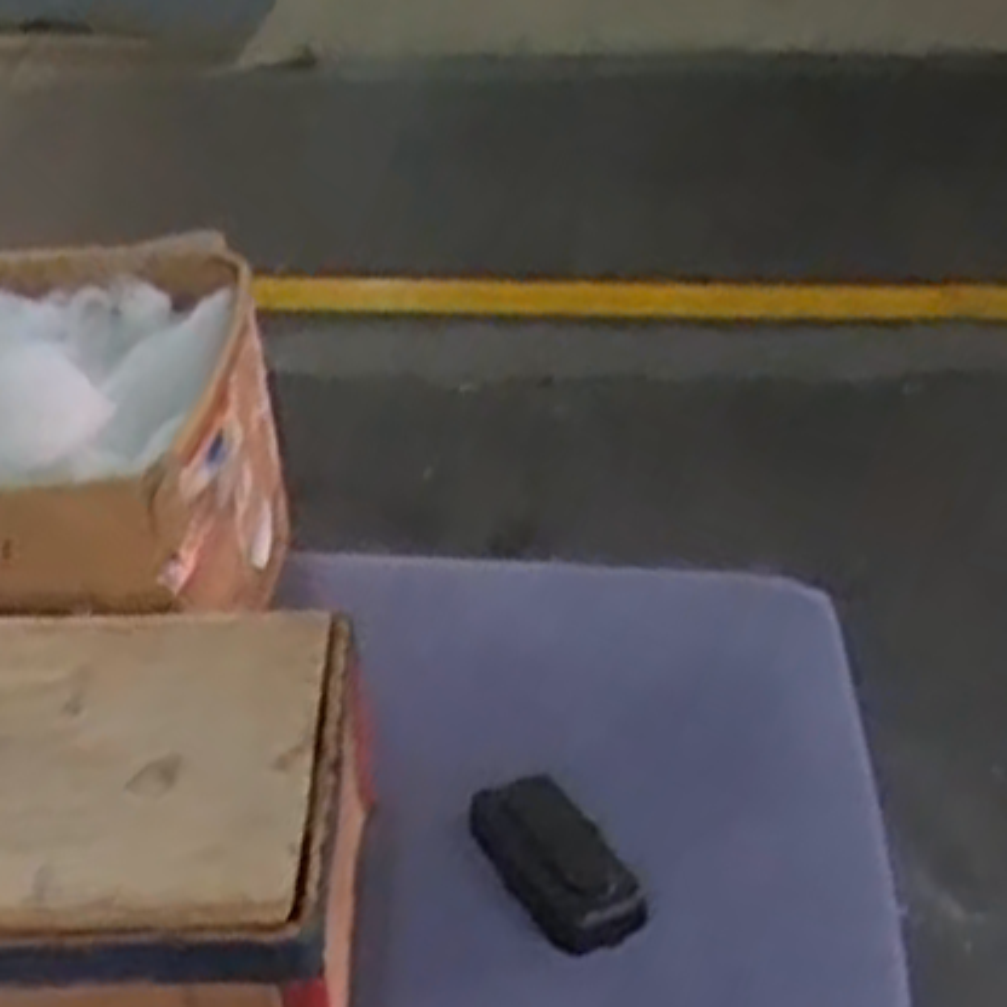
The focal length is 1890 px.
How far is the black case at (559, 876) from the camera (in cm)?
95.2
